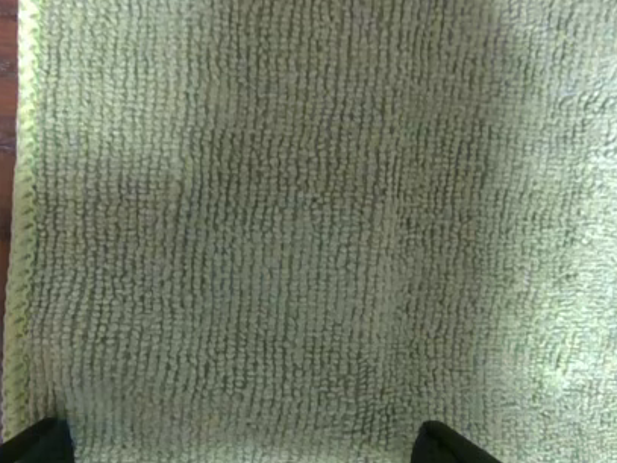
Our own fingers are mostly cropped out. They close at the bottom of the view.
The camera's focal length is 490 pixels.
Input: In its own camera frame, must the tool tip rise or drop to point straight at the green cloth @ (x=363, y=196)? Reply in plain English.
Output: Up in the wrist-cam view.
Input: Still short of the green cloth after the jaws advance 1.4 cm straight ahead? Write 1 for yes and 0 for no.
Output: 1
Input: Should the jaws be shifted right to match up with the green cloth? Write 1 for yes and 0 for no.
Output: 1
